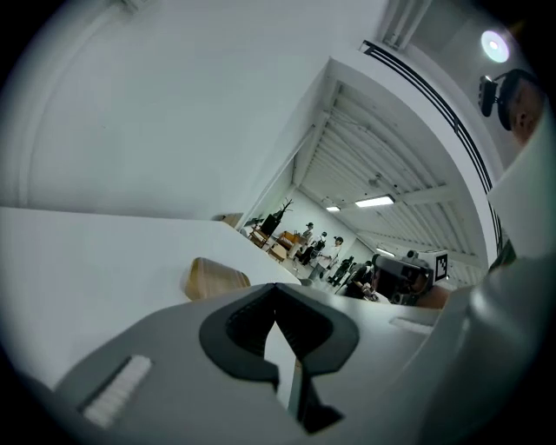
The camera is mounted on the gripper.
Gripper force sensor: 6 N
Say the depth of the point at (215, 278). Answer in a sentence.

The z-distance from the camera to the point at (215, 278) is 29cm.

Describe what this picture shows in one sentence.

A wide-angle view past a dark gripper shows a brown wood-coloured object on a white surface, with people and furniture in a large white room behind.

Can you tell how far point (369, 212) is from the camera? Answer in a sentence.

The distance between the lens and point (369, 212) is 366cm.

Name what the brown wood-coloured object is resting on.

A white surface

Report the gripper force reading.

6 N

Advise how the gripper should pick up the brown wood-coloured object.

Line the jaws up with two opposite sides of it, then close gently until it is held firmly.

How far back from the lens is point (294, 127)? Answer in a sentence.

Point (294, 127) appears at a camera distance of 123cm.

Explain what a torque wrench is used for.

It tightens a bolt or nut to a set torque.

